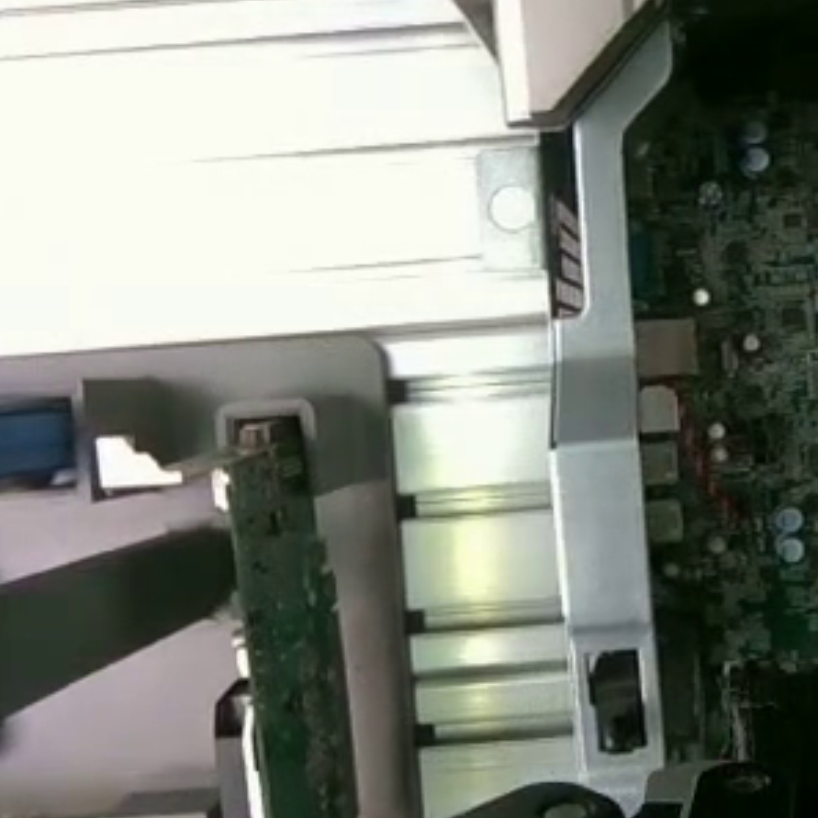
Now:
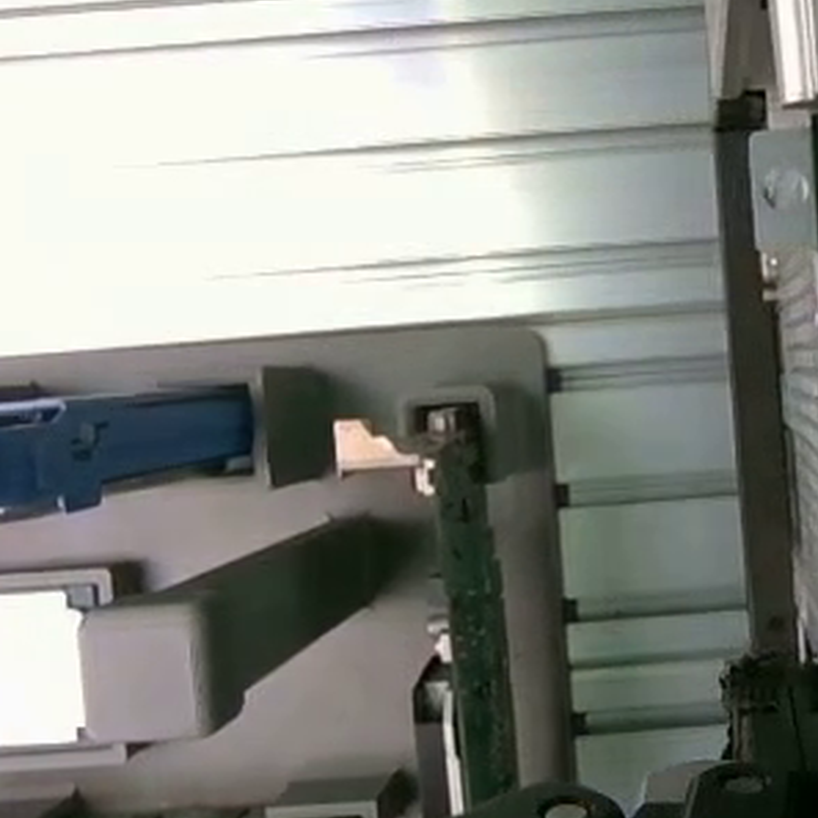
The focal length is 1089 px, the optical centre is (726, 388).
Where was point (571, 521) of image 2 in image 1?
[415, 533]
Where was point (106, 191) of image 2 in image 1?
out of view
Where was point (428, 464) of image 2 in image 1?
[223, 478]
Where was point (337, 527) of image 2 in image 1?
[174, 538]
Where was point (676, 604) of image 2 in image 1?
[518, 616]
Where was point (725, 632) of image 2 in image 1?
hidden
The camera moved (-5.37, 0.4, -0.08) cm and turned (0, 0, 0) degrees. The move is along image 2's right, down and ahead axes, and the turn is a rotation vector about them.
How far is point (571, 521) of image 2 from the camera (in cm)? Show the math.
In image 1: (415, 533)
Lens distortion: small
Without the rotation = (415, 533) rotated by (0, 0, 0) degrees = (415, 533)
Parallax in x = 415 - 571 = -156 px
Pixels from centre = 415 - 726 = -311 px
Depth = (focal length * move right - pixels from centre * move ahead) / parallax = (1089 * (-5.37) - (-311) * (-0.08)) / (-156) = (-5847.93 - 24.88) / (-156) = -5872.81 / (-156) = 37.6 cm
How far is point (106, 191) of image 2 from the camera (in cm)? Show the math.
In image 1: out of view, so can't triangulate
Depth by eye ~ 36.4 cm
